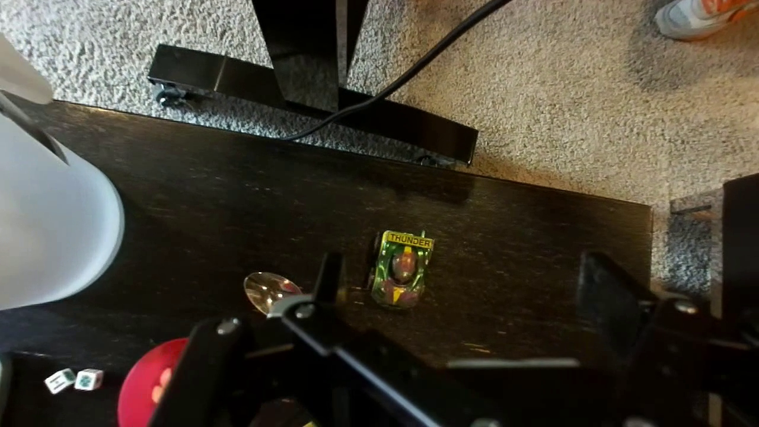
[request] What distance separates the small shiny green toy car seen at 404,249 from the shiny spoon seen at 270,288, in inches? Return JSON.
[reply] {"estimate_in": 5.7}
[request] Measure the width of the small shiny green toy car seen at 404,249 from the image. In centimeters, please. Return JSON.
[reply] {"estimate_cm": 5.4}
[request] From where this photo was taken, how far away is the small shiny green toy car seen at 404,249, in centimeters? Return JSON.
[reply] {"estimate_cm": 45.6}
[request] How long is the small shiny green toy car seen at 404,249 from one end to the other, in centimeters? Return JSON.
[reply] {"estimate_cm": 7.9}
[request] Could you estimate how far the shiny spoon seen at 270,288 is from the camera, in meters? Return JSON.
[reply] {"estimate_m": 0.450}
